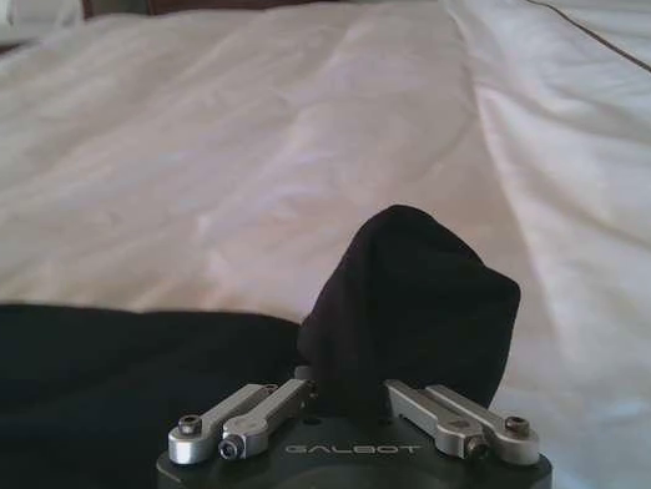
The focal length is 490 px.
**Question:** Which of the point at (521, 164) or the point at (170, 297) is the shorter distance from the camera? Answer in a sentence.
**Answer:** Looking at the point at (521, 164) and the point at (170, 297), the camera sits closer to the point at (170, 297).

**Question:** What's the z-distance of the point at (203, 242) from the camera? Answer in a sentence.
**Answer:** Measured from the camera, the point at (203, 242) is 449 mm away.

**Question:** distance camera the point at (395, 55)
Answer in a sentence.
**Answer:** In this image, the depth of the point at (395, 55) is roughly 823 mm.

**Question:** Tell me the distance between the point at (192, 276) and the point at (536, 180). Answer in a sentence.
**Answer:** The segment joining the point at (192, 276) and the point at (536, 180) has a length of 311 mm.

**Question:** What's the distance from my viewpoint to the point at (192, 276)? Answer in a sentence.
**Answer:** In this image, the depth of the point at (192, 276) is roughly 407 mm.

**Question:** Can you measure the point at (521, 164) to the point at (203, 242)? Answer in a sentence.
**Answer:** The vector from the point at (521, 164) to the point at (203, 242) has a length of 314 mm.

